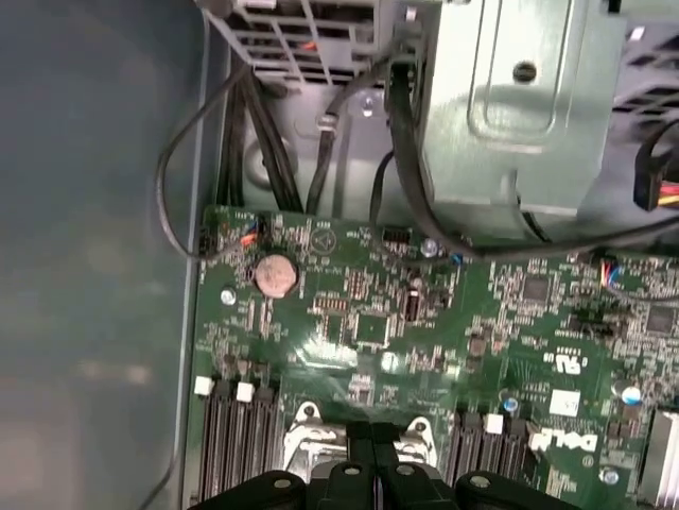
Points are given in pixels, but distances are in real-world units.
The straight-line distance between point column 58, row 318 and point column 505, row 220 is 18.8 cm.
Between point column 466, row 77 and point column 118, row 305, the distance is 13.6 cm.
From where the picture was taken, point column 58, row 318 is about 12.1 cm away.
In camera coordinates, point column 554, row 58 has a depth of 11.0 cm.
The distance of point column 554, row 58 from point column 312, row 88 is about 12.3 cm.
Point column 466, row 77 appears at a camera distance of 11.2 cm.
